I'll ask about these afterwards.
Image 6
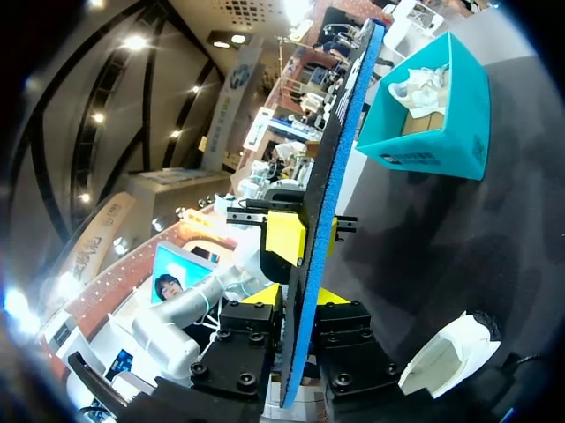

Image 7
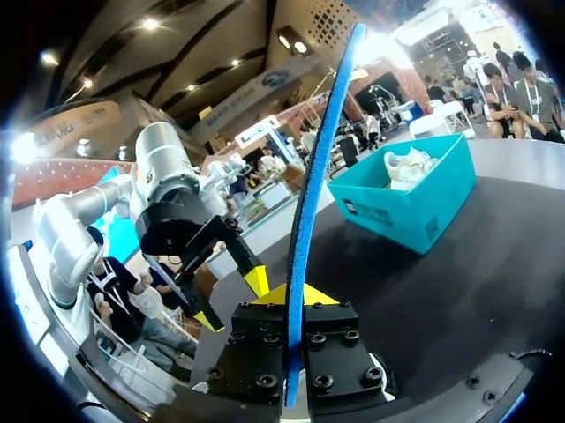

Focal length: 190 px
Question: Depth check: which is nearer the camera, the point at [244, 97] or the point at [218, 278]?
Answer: the point at [218, 278]

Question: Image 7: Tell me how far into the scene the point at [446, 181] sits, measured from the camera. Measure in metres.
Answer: 0.28 m

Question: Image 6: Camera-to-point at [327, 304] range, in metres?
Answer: 0.08 m

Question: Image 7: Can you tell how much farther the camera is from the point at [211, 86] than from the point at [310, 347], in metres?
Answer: 4.85 m

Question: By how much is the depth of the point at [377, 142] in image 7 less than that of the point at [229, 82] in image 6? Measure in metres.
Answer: 0.77 m

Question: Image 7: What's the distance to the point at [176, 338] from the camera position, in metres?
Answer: 0.97 m

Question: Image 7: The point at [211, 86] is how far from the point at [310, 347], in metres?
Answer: 7.37 m

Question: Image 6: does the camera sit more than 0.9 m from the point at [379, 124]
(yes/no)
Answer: no

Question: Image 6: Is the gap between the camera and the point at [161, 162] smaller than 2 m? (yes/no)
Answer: no

